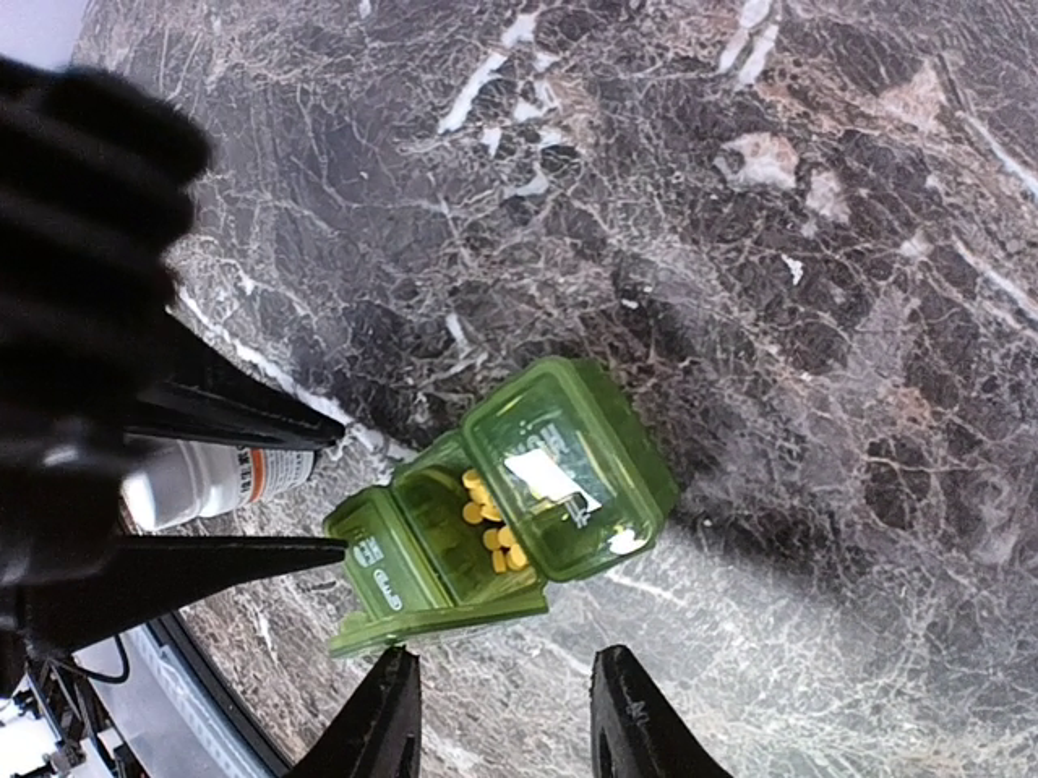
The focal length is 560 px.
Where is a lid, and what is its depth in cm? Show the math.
Location: (553, 438)
Edges: (517, 376), (624, 557)
Apparent size = sqrt((624 - 517)^2 + (557 - 376)^2) = 210 px
Physical size ≈ 4.0 cm
Distance = focal length * physical size / apparent size = 560 * 4.0 / 210 = 10.7 cm
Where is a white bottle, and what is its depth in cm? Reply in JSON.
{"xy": [192, 478], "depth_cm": 13.6}
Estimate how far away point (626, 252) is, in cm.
11.4
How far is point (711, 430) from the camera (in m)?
0.11
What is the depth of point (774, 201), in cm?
9.6
